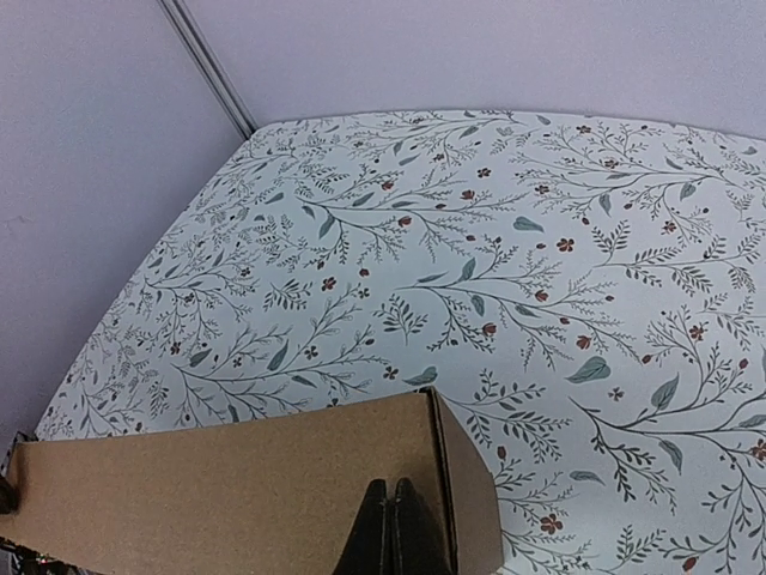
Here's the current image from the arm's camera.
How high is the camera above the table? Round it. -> about 29cm
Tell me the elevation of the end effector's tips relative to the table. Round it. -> about 19cm
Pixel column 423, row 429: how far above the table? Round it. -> about 18cm
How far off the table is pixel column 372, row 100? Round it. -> about 2cm
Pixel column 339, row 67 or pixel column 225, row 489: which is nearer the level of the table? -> pixel column 339, row 67
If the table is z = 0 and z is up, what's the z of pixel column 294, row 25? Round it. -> about 18cm
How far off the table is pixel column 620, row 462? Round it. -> about 0cm
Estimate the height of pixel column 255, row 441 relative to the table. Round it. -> about 18cm
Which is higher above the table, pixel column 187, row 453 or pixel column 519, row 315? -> pixel column 187, row 453
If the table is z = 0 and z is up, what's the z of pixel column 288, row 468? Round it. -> about 18cm
